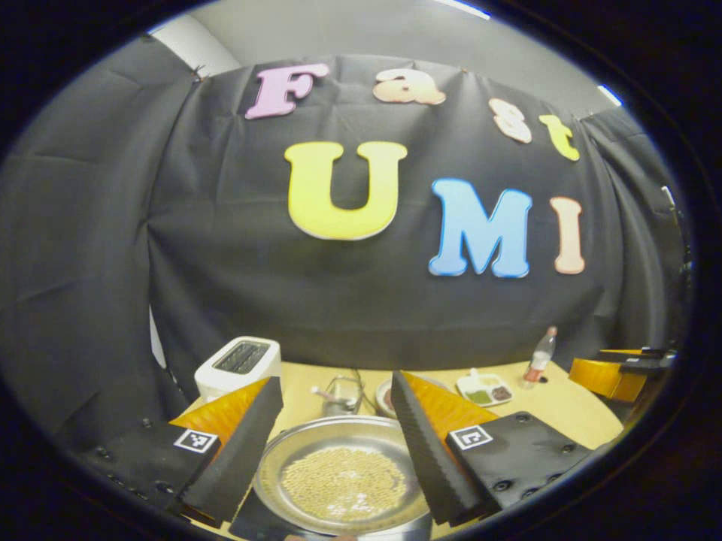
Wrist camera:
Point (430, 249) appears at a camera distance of 690 mm.
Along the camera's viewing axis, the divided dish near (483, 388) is 595 mm out.
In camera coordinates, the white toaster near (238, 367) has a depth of 426 mm.
